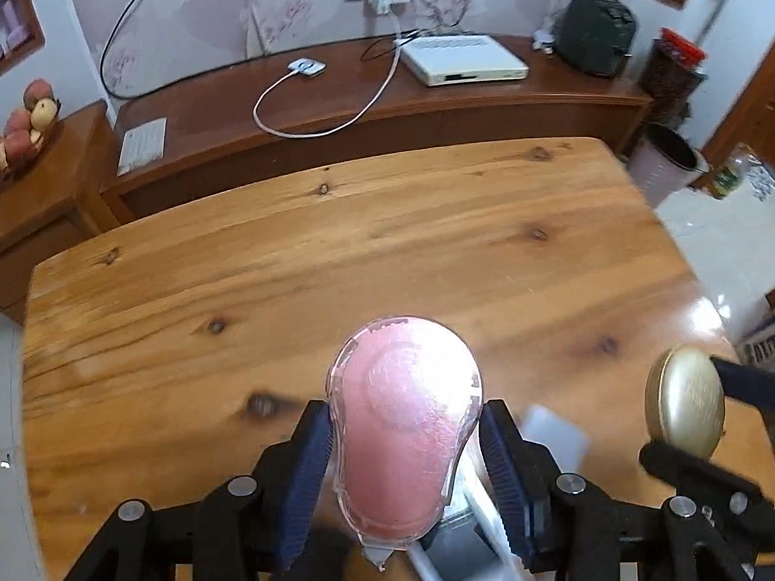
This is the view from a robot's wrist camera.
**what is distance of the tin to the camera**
The depth of the tin is 4.7 in.

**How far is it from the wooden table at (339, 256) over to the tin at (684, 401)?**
The straight-line distance between the wooden table and the tin is 9.6 in.

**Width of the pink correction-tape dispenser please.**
Side to side, the width of the pink correction-tape dispenser is about 1.6 in.

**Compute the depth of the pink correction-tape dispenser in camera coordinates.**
In camera coordinates, the pink correction-tape dispenser has a depth of 4.3 in.

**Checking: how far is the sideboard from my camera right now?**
The distance from the camera to the sideboard is 32.8 in.

